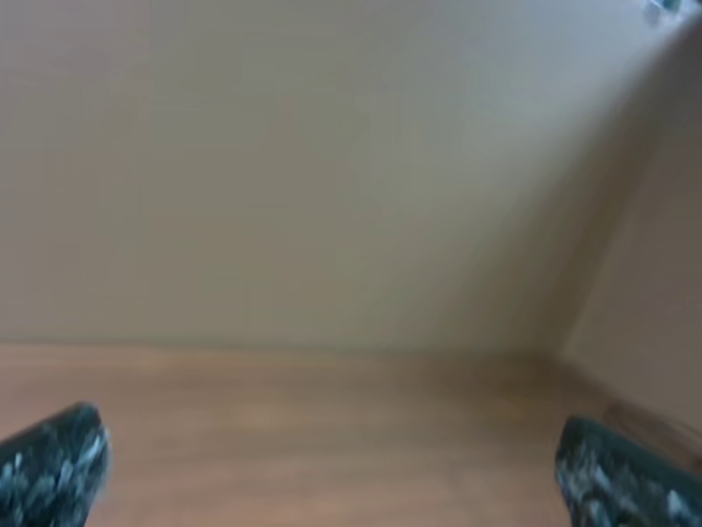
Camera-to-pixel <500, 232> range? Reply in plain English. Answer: Depth: 912 millimetres.
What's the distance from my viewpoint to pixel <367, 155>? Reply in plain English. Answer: Around 731 millimetres.
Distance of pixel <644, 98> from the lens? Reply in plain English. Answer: Its depth is about 948 millimetres.
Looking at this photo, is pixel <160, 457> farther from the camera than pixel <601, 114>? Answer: no
